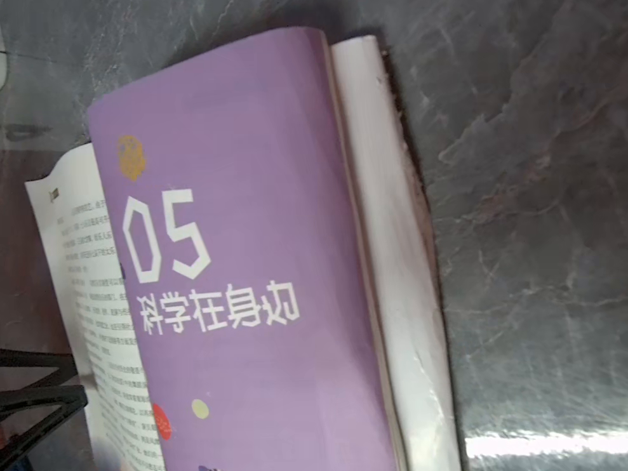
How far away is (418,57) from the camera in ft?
0.495

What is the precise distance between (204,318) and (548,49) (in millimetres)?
159

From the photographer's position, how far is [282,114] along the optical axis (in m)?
0.163

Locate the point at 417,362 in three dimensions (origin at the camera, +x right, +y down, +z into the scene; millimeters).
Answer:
(41, 47, 161)

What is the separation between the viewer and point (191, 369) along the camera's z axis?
0.202 metres

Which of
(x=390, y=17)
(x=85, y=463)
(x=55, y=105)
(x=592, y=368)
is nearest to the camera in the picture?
(x=592, y=368)

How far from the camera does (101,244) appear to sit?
0.924 ft

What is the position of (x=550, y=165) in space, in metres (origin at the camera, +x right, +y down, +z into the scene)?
(0.072, -0.021, 0.121)

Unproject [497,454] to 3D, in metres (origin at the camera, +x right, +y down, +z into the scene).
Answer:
(0.067, 0.075, 0.140)

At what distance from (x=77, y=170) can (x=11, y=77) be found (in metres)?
0.172

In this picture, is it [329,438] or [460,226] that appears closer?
[460,226]

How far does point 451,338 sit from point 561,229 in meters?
0.055

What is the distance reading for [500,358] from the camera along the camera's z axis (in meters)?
0.137

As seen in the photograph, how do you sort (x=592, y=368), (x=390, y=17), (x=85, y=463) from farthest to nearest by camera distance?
1. (x=85, y=463)
2. (x=390, y=17)
3. (x=592, y=368)

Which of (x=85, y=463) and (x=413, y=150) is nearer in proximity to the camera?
(x=413, y=150)

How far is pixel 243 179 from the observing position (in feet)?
0.567

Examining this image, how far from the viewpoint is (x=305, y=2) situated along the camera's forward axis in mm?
186

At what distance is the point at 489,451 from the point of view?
0.142m

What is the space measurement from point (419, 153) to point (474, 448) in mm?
105

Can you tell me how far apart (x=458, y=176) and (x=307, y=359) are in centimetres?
8.7

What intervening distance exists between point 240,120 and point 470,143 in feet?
0.274

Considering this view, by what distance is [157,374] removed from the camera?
22.0cm
